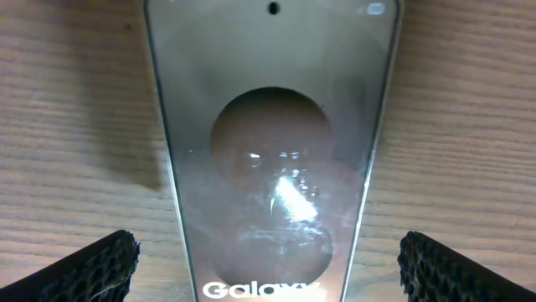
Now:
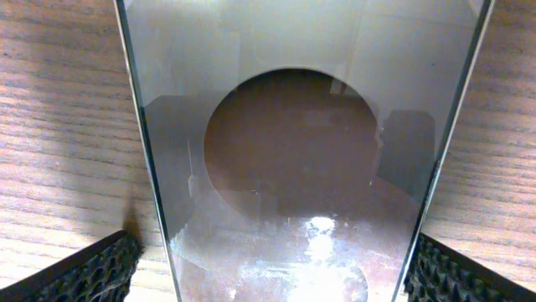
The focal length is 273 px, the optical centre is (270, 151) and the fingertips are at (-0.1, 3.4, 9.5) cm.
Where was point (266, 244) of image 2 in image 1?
[256, 213]
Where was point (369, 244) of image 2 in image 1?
[331, 209]
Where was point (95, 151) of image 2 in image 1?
[125, 150]
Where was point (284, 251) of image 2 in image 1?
[269, 217]
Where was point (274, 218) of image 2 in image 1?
[261, 193]
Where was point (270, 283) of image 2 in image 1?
[260, 243]
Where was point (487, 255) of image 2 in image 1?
[420, 215]
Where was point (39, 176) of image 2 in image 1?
[79, 170]
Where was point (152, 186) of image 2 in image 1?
[169, 173]
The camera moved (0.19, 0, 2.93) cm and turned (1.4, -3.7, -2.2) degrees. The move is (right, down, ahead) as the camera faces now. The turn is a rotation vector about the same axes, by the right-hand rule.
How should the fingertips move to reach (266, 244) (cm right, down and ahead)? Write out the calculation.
In image 1: (256, 213)
Lens distortion: small
With the camera's turn undone = (256, 213) rotated by (-1.4, 3.7, 2.2) degrees = (271, 220)
Shift in y = 220 - 244 = -24 px
Pixels from centre = 220 - 151 = 69 px
Depth = (focal length · move down - pixels from centre · move ahead) / shift = (273 · 0 - 69 · 2.93) / (-24) = (0 - 202.17) / (-24) = -202.17 / (-24) = 8.4 cm
Right of the camera = (x - centre x) · depth / focal length = (266 - 270) · 8.4 / 273 = -0.1 cm
Down from the camera = (y - centre y) · depth / focal length = (244 - 151) · 8.4 / 273 = 2.9 cm
Offset = (right, down, depth) - fingertips = (-0.1, 2.9, 8.4) - (-0.1, 3.4, 9.5) = (0.0, -0.5, -1.1) cm
Between the fingers? yes
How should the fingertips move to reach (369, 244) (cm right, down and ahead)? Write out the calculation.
In image 1: (331, 209)
Lens distortion: small
With the camera's turn undone = (331, 209) rotated by (-1.4, 3.7, 2.2) degrees = (348, 220)
Shift in y = 220 - 244 = -24 px
Pixels from centre = 220 - 151 = 69 px
Depth = (focal length · move down - pixels from centre · move ahead) / shift = (273 · 0 - 69 · 2.93) / (-24) = (0 - 202.17) / (-24) = -202.17 / (-24) = 8.4 cm
Right of the camera = (x - centre x) · depth / focal length = (369 - 270) · 8.4 / 273 = 3.0 cm
Down from the camera = (y - centre y) · depth / focal length = (244 - 151) · 8.4 / 273 = 2.9 cm
Offset = (right, down, depth) - fingertips = (3.0, 2.9, 8.4) - (-0.1, 3.4, 9.5) = (3.1, -0.5, -1.1) cm
Between the fingers? maybe
